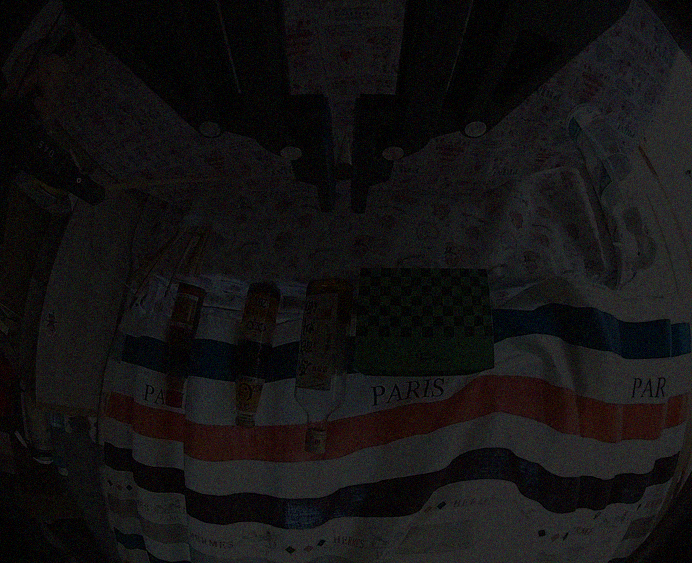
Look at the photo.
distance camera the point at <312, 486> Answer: 0.309 m
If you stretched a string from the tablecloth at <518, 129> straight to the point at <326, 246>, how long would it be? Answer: 0.335 m
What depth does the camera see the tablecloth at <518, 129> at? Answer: 0.263 m
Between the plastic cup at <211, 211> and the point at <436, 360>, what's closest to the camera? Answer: the point at <436, 360>
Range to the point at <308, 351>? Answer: 0.364 m
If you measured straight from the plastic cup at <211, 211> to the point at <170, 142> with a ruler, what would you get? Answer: 0.139 m
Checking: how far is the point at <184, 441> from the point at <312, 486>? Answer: 0.223 m
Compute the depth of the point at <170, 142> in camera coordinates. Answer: 0.309 m
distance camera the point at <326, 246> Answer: 0.406 m
